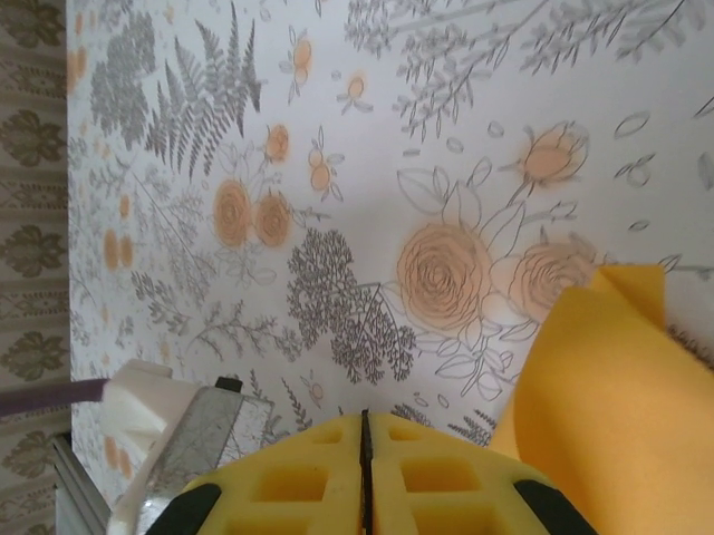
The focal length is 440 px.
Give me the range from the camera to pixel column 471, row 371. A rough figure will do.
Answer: About 155 mm.
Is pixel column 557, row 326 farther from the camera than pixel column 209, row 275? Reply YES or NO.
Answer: NO.
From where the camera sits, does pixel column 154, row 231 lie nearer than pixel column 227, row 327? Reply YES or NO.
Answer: NO.
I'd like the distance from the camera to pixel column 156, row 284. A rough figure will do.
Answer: About 338 mm.
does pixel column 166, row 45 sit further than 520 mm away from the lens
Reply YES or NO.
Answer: NO.
